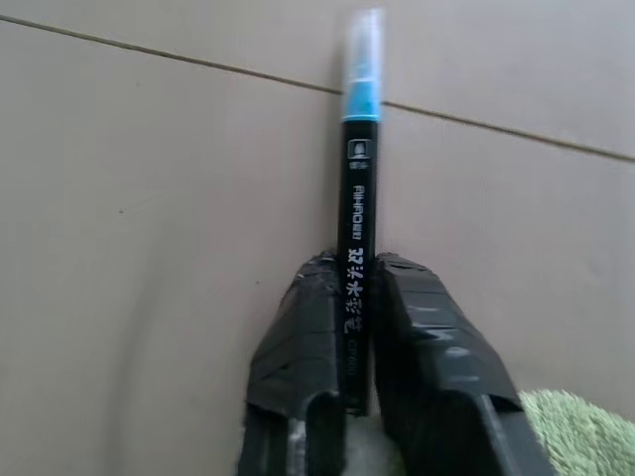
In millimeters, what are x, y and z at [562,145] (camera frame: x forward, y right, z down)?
(118, 75, -28)

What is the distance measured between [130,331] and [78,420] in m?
0.03

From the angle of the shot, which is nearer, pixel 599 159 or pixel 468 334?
pixel 468 334

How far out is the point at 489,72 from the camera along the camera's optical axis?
0.401 feet

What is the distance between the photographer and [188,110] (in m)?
0.12

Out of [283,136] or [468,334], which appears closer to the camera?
[468,334]

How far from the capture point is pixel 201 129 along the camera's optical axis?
11.9 cm

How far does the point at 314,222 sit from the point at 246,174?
0.03 meters

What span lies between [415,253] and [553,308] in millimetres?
39

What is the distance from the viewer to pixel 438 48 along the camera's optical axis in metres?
0.12

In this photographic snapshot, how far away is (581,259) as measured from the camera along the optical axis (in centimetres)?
10.9

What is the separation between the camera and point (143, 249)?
111 mm

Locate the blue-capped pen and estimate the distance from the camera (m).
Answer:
[357, 213], 0.098 m

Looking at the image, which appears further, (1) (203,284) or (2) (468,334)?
(1) (203,284)

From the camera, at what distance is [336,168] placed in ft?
0.38

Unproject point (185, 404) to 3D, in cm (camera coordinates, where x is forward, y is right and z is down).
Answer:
(10.2, -3.4, 4.4)

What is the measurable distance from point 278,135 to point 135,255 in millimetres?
54

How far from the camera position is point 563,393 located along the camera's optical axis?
0.304ft
